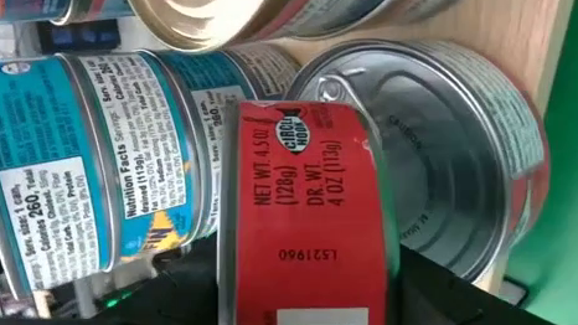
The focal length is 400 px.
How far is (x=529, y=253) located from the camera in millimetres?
174

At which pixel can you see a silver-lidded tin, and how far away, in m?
(437, 149), 0.110 m

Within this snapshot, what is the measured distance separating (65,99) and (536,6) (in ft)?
0.445

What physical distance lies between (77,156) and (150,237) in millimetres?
35

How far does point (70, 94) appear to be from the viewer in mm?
118

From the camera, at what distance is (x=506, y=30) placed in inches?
4.73

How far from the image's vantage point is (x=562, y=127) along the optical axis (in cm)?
15.5

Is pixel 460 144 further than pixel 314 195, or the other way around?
pixel 460 144

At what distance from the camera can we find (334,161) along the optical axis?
0.274 ft

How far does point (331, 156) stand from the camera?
0.084 meters

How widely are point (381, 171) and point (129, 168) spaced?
75 mm

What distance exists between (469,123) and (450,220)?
0.088 feet

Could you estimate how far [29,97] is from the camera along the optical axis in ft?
0.370

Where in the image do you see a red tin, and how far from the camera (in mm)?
(306, 243), 75 mm

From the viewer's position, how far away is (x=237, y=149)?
83mm

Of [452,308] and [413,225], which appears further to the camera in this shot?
[413,225]

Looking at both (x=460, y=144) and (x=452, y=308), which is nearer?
(x=452, y=308)

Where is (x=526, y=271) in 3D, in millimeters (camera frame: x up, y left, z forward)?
(-46, -100, 176)

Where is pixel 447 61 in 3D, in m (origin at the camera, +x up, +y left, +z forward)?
(0.026, -0.040, 0.108)
